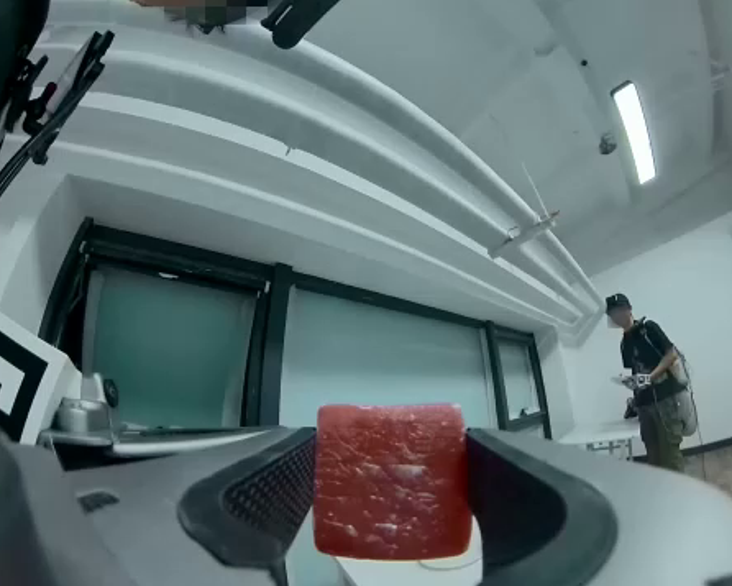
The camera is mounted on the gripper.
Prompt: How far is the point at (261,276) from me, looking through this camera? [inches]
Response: 42.6 in.

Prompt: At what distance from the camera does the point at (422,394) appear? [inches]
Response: 55.2 in.

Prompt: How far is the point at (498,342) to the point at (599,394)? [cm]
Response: 193.0 cm.

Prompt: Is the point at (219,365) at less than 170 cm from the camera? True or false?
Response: True.

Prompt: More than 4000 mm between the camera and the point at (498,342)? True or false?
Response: False.

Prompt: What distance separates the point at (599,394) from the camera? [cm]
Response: 221.1 cm.

